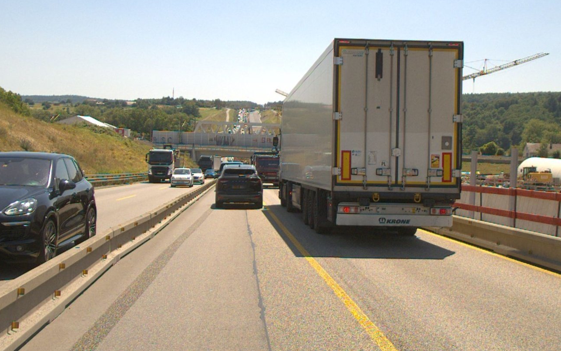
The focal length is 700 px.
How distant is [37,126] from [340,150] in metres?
64.1

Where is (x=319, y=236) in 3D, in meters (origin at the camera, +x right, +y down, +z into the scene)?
(0.87, 1.30, 15.89)

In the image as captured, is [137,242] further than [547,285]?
Yes

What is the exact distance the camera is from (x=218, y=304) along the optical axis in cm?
776

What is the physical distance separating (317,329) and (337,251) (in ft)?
21.4

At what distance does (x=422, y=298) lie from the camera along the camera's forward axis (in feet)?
28.1

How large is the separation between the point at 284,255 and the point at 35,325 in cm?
674

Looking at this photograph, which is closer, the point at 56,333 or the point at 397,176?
the point at 56,333

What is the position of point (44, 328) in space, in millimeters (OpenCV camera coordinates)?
(-2174, 1338, 6424)

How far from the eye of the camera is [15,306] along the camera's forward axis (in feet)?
18.9

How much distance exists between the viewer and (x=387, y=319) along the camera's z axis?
23.6 feet

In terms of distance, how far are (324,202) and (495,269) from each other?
5556 millimetres

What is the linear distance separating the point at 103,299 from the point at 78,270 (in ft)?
1.92

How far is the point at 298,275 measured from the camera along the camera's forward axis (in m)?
9.93

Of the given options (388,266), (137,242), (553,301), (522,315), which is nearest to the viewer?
(522,315)

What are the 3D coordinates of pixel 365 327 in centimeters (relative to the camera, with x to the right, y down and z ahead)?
(82, 140, 684)

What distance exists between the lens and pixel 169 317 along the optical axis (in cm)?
709

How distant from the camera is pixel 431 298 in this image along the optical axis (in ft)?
27.8

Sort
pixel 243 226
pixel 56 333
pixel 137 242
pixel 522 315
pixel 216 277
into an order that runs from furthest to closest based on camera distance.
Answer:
pixel 243 226 > pixel 137 242 > pixel 216 277 > pixel 522 315 > pixel 56 333

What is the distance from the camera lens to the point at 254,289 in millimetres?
8797

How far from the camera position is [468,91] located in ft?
44.7

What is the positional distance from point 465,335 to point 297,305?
6.33 ft
